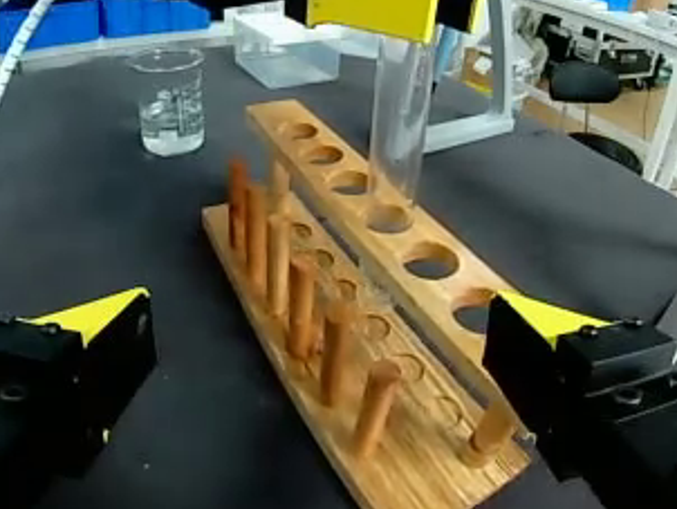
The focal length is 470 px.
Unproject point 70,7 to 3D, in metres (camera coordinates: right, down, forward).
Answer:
(-0.942, -0.798, 1.279)

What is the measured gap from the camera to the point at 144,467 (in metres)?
0.184

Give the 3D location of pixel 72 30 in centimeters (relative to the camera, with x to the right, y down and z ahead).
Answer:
(-95.3, -73.9, 134.1)

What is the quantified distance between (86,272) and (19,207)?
0.110 metres

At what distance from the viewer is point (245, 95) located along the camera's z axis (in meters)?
0.513

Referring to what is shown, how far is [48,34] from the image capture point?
1.307 meters

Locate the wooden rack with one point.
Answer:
(371, 357)

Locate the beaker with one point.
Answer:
(169, 102)

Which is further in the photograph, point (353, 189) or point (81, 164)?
point (81, 164)

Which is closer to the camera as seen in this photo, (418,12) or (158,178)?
(418,12)

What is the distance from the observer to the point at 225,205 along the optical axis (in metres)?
0.317

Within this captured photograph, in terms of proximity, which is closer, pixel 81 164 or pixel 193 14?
pixel 81 164

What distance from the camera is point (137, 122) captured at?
1.445ft

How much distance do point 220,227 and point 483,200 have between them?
0.205 metres

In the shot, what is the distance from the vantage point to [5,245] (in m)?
0.279

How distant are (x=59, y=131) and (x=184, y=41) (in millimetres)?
1504

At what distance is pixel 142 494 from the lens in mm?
173

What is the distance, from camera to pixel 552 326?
0.291 ft

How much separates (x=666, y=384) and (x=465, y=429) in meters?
0.141
